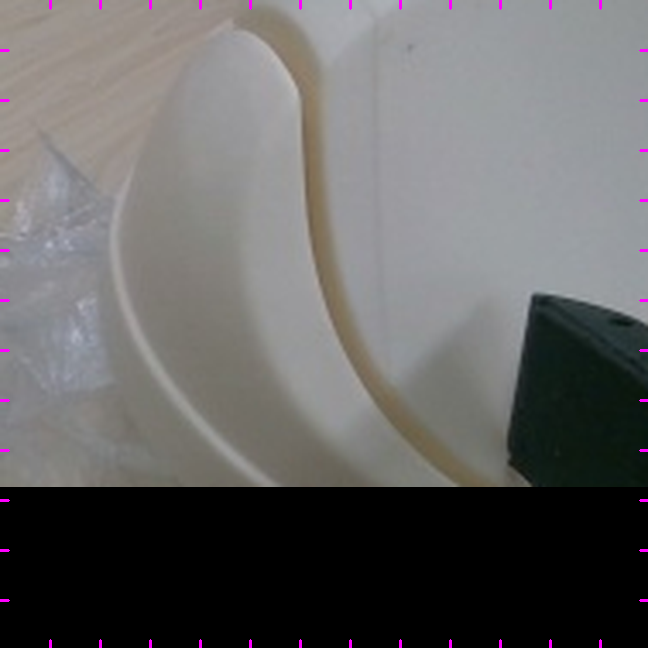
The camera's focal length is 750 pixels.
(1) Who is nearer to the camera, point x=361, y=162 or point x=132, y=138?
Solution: point x=361, y=162
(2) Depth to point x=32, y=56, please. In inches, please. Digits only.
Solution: 16.3
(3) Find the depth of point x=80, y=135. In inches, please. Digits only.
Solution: 14.8
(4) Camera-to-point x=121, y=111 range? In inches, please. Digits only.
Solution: 15.8
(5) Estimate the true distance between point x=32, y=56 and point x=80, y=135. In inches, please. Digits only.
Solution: 3.0
